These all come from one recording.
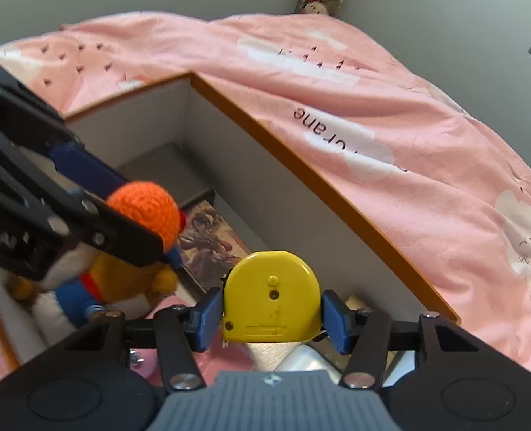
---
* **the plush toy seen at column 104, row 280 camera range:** 17.6 centimeters
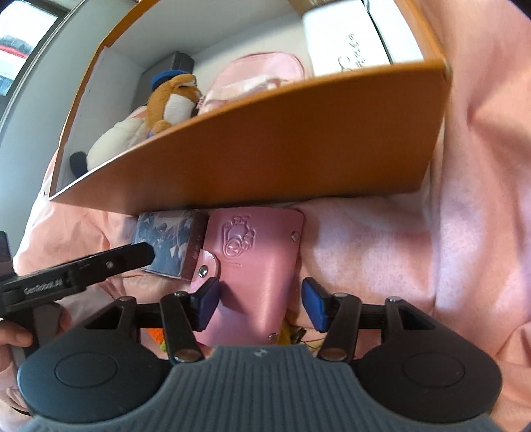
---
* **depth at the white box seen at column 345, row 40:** 13.5 centimeters
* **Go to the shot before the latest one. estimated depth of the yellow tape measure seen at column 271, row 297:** 14.0 centimeters
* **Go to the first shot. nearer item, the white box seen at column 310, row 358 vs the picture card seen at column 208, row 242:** the white box
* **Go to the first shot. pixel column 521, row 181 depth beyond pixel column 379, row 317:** 47.4 centimeters
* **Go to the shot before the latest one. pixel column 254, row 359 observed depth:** 22.2 centimeters
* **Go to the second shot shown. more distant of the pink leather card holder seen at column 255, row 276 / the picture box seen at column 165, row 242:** the picture box
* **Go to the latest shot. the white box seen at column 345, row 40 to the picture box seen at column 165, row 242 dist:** 21.5 centimeters
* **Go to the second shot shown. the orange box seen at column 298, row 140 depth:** 8.1 centimeters
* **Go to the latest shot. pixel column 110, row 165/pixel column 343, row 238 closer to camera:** pixel column 110, row 165
